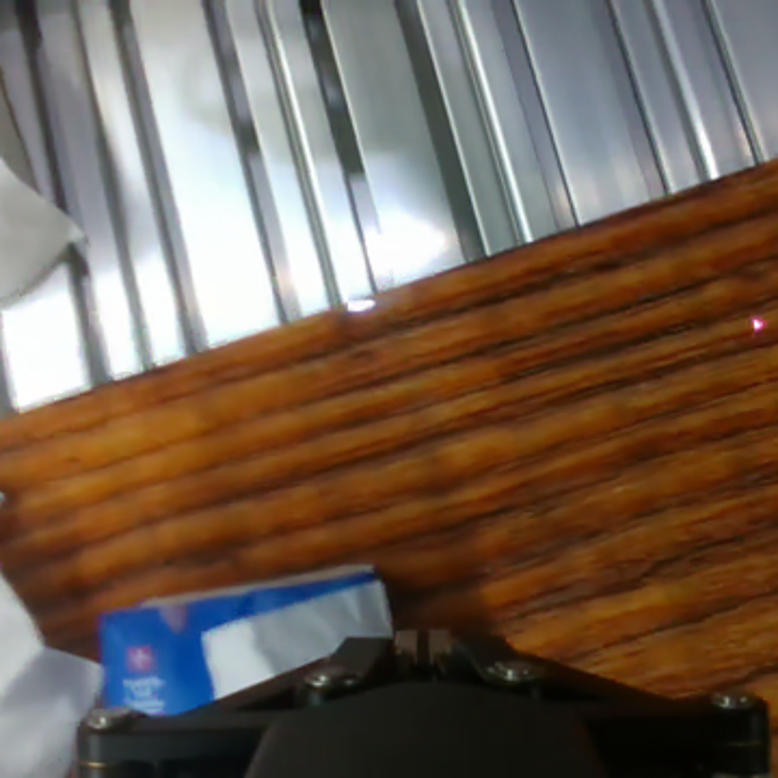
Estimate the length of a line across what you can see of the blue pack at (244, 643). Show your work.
Actual size: about 9.7 cm
Edges: (105, 668), (390, 617)
Apparent size = sqrt((390 - 105)^2 + (668 - 617)^2) = 290 px
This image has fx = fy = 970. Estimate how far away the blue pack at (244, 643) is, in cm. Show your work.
Depth = focal length * actual size / apparent size = 970 * 9.7 / 290 = 32.4 cm
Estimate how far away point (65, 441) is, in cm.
39.1
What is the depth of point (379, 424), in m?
0.388
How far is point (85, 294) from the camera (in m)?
0.404
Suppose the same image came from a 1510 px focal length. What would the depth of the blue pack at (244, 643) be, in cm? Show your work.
Depth = focal length * actual size / apparent size = 1510 * 9.7 / 290 = 50.5 cm
